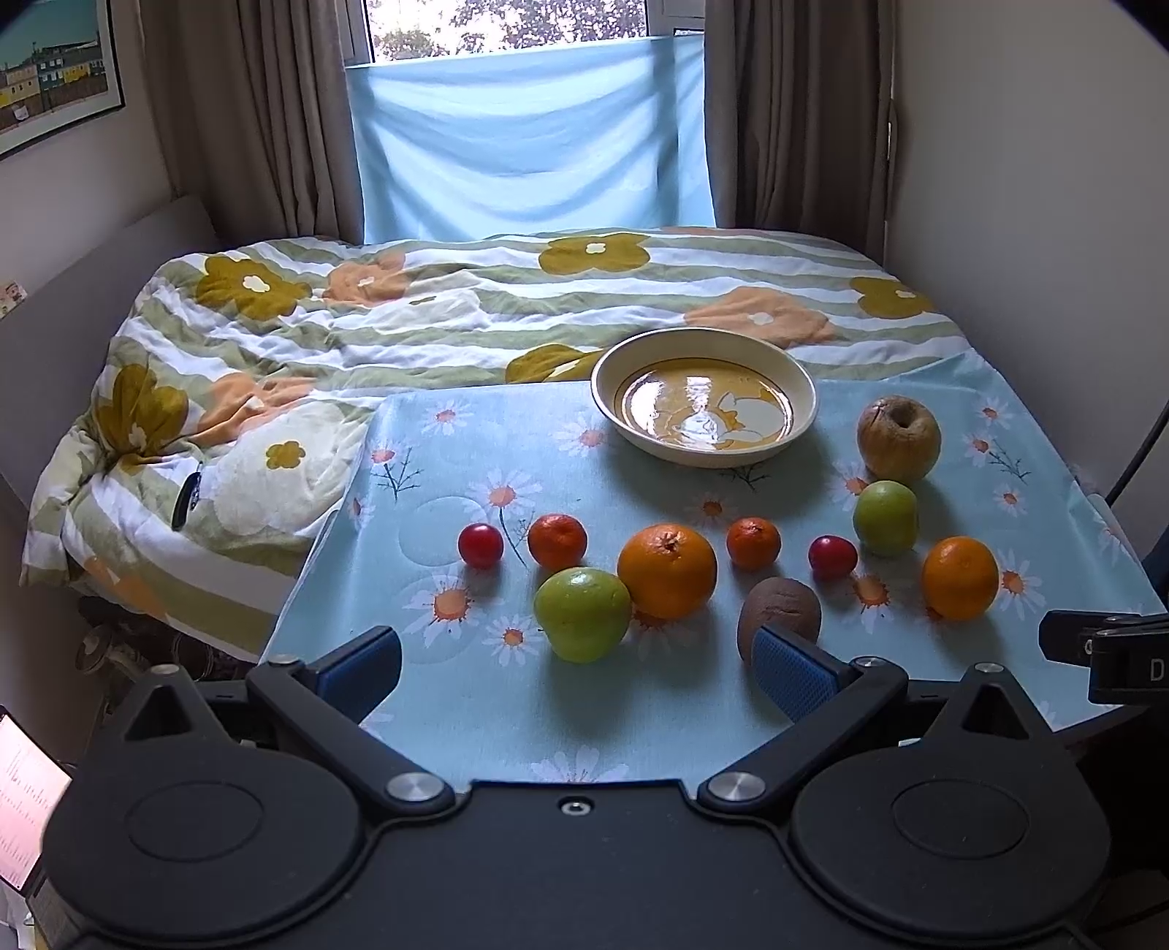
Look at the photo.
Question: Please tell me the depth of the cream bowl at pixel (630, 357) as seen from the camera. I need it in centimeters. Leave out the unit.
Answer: 50.3

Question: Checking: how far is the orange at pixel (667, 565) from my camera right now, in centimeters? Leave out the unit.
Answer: 30.4

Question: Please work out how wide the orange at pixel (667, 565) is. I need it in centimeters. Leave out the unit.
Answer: 5.5

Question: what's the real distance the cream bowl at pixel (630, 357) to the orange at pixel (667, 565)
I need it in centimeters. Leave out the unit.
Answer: 26.5

